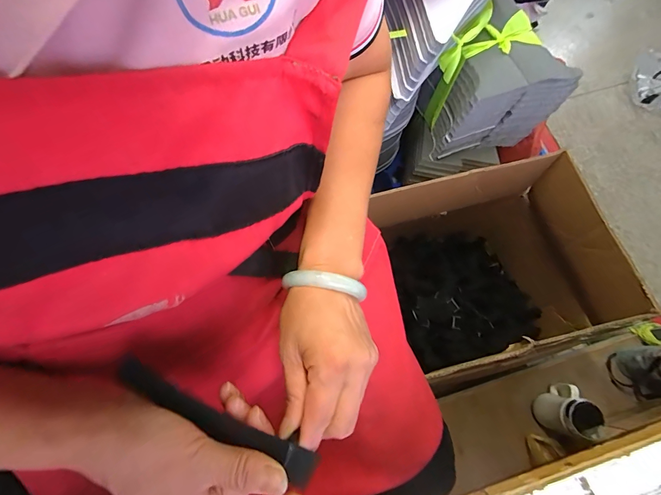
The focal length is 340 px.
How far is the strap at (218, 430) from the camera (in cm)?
22.1
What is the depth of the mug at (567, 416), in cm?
77.3
